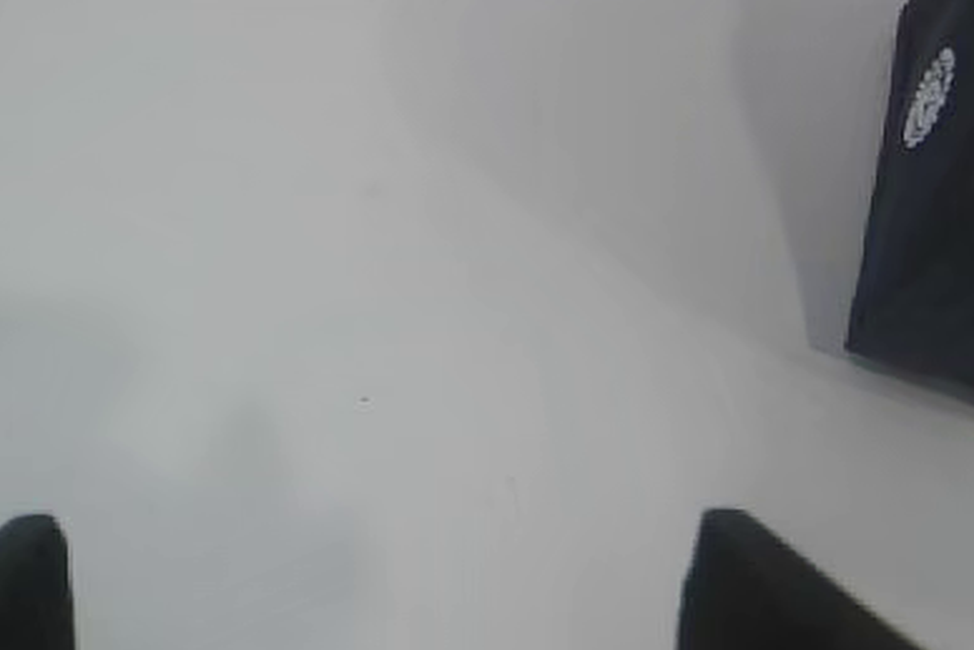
1. Is the round white logo beyond where the jaws end up after a 60 cm advance along their pointing direction? (yes/no)
no
2. side-to-side offset of the round white logo from fingertips
19.2 cm to the right
